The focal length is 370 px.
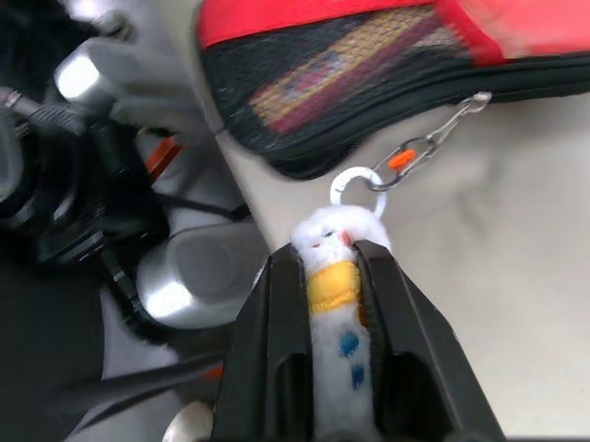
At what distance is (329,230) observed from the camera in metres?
0.093

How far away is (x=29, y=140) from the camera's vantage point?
9.80 inches

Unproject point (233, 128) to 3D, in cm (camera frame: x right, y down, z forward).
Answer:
(-2.8, -4.5, 17.6)

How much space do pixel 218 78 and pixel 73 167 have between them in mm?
165

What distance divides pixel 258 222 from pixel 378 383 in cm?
13.4

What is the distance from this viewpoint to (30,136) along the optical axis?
0.251 meters

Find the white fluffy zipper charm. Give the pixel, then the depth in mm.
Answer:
(333, 263), 81 mm

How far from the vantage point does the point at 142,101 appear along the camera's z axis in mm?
415

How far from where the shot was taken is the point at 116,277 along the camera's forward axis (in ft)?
1.043

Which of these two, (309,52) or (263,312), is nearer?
(263,312)

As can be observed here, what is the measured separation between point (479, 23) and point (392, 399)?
0.497 ft

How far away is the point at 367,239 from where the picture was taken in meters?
0.096

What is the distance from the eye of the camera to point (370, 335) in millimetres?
68

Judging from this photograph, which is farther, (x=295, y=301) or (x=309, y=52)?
(x=309, y=52)

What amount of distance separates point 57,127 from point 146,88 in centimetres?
15.4

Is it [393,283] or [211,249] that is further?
[211,249]

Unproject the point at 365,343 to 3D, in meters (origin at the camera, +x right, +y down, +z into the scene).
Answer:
(0.014, 0.023, 0.070)

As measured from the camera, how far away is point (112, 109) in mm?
393
